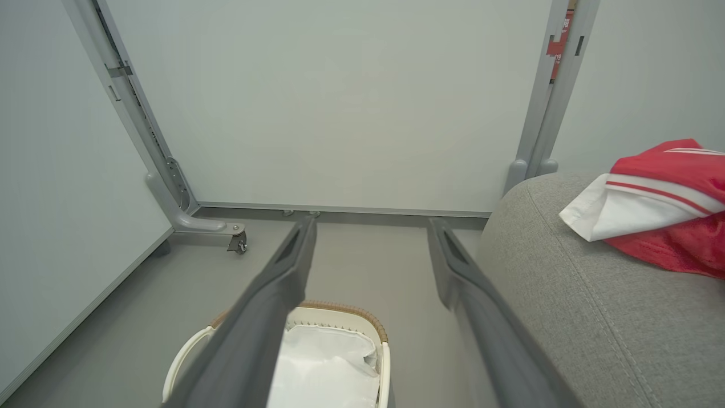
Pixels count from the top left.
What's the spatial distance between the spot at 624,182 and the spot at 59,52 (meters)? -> 0.908 meters
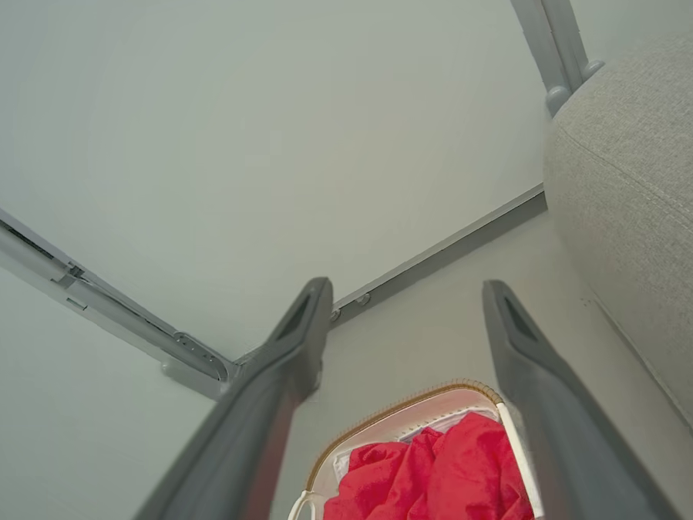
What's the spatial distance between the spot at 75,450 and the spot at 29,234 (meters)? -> 0.427 meters
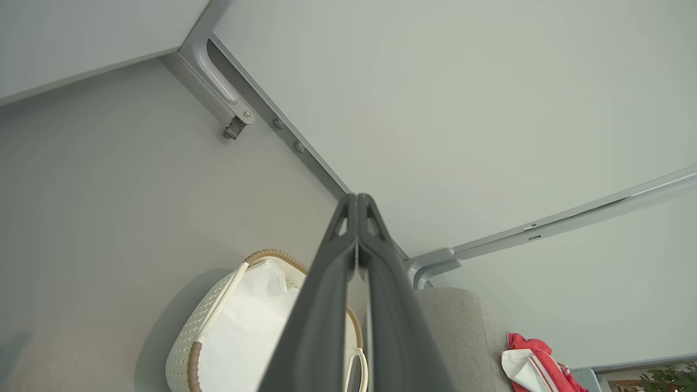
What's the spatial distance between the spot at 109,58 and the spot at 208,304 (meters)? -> 0.406 meters
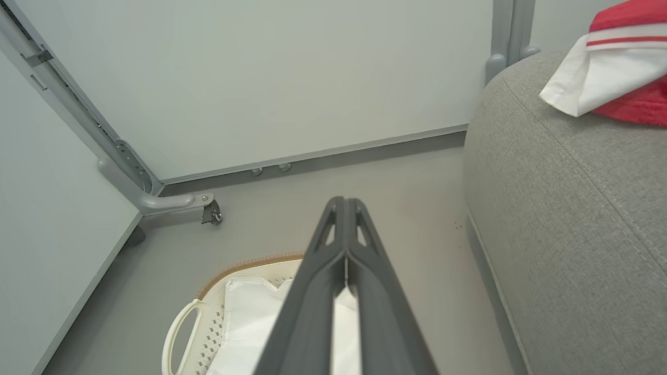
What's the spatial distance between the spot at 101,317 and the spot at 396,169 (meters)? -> 0.798 meters
